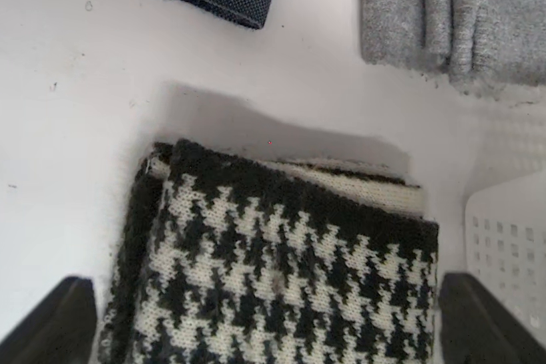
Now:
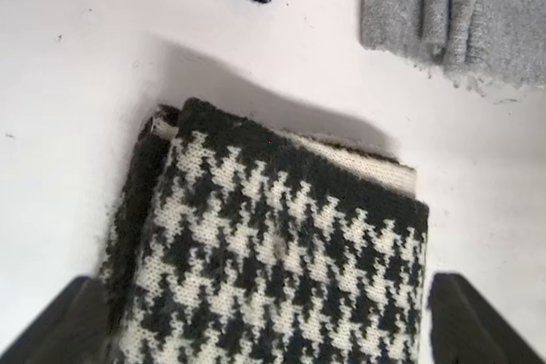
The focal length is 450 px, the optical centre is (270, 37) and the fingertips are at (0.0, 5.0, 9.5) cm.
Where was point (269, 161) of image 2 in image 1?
[263, 196]
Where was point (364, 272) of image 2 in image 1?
[368, 299]
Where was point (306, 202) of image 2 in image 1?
[306, 231]
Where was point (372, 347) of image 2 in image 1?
out of view
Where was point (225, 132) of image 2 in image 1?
[214, 173]
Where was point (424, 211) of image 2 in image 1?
[433, 230]
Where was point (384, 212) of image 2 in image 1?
[387, 236]
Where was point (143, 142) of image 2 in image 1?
[139, 184]
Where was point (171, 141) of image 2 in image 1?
[163, 184]
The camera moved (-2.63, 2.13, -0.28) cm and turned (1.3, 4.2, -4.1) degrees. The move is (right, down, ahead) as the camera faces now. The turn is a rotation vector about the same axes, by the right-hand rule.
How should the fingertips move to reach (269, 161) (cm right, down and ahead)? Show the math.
In image 1: (263, 196)
Lens distortion: small
With the camera's turn undone = (263, 196) rotated by (-1.3, -4.2, 4.1) degrees = (218, 206)
Parallax in x = 218 − 269 = -51 px
Pixels from centre = 218 − 270 = -52 px
Depth = (focal length × move right − pixels from centre × move ahead) ÷ parallax = (450 × (-2.63) − (-52) × (-0.28)) ÷ (-51) = (-1183.5 − 14.56) ÷ (-51) = -1198.06 ÷ (-51) = 23.5 cm
Right of the camera ≈ 0.0 cm
Down from the camera ≈ 6.1 cm
From the fingertips = (right, down, depth) − fingertips = (0.0, 6.1, 23.5) − (0.0, 5.0, 9.5) = (0.0, 1.1, 14.0) cm
Between the fingers? no
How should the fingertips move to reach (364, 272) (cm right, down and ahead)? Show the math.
In image 1: (368, 299)
Lens distortion: small
With the camera's turn undone = (368, 299) rotated by (-1.3, -4.2, 4.1) degrees = (316, 315)
Parallax in x = 316 − 364 = -48 px
Pixels from centre = 316 − 270 = 46 px
Depth = (focal length × move right − pixels from centre × move ahead) ÷ parallax = (450 × (-2.63) − 46 × (-0.28)) ÷ (-48) = (-1183.5 − (-12.88)) ÷ (-48) = -1170.62 ÷ (-48) = 24.4 cm
Right of the camera ≈ 5.1 cm
Down from the camera ≈ 11.9 cm
From the fingertips = (right, down, depth) − fingertips = (5.1, 11.9, 24.4) − (0.0, 5.0, 9.5) = (5.1, 6.9, 14.9) cm
Between the fingers? no
